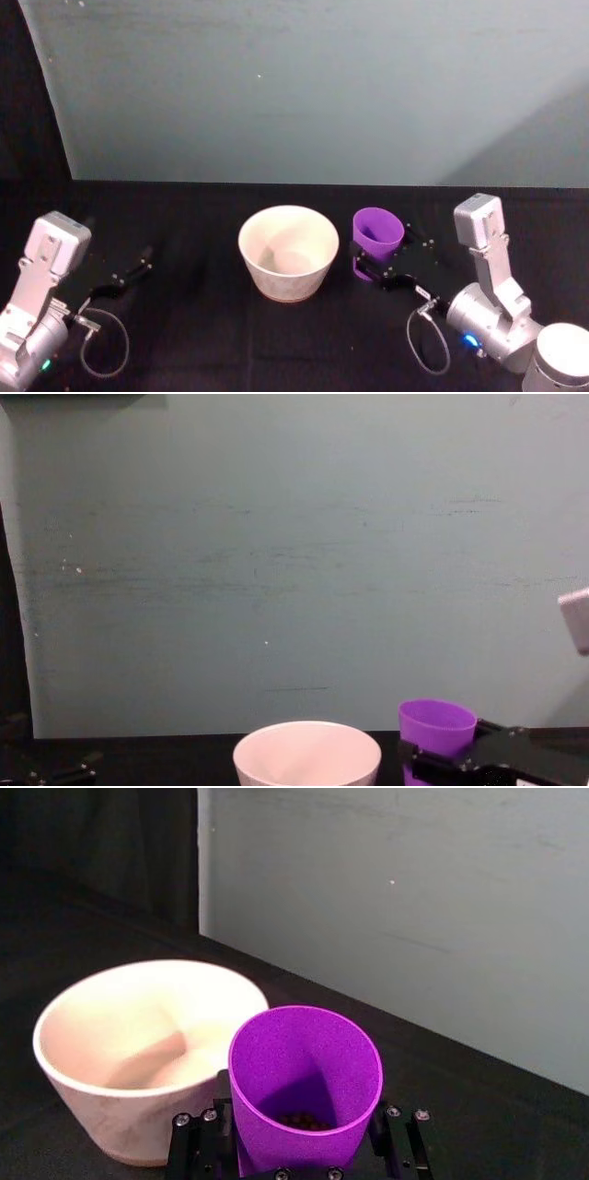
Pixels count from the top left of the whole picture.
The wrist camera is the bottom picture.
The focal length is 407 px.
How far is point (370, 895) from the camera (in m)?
0.71
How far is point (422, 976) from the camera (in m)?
0.70
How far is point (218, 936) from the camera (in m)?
0.99
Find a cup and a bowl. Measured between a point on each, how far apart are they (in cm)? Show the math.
Cup: at (304, 1073), depth ≈ 15.9 cm
Bowl: at (117, 1093), depth ≈ 17.6 cm
Gap across the image ≈ 8.1 cm
Depth gap = 17.6 - 15.9 = 1.7 cm
Total distance = √(gap across the image² + depth gap²) = √(8.1² + 1.7²) = 8.3 cm
